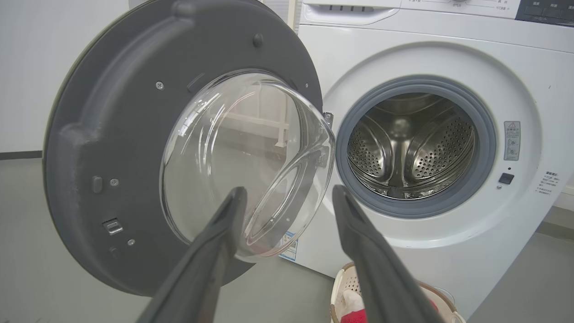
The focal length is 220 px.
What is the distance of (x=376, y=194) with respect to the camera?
61.0 centimetres

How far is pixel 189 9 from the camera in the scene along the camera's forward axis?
217 millimetres

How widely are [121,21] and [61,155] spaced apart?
0.129 m

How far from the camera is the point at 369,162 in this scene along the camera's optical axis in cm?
87.4

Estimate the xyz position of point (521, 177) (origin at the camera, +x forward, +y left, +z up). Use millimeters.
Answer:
(430, -481, -34)

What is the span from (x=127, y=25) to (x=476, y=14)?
1.747 feet

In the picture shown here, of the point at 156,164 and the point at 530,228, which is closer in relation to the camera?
the point at 156,164

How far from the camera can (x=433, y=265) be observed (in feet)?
1.809

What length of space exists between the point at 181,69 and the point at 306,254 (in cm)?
65.2

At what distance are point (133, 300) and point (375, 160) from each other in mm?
900

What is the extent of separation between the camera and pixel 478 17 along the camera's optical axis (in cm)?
36.8

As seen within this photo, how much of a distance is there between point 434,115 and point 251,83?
25.96 inches

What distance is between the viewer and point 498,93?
0.398 metres

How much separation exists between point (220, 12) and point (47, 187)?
24.0cm

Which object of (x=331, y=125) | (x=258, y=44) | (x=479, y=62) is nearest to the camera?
(x=258, y=44)

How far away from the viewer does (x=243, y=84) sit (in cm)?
28.8

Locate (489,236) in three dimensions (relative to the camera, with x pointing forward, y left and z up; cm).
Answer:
(47.7, -45.0, -16.7)

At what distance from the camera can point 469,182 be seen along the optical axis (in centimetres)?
47.4

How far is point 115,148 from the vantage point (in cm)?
20.5

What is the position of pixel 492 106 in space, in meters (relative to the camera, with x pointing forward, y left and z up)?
(0.410, -0.398, 0.107)

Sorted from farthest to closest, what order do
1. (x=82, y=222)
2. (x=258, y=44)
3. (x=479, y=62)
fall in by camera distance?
(x=479, y=62) → (x=258, y=44) → (x=82, y=222)

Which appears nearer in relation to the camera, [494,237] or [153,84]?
[153,84]
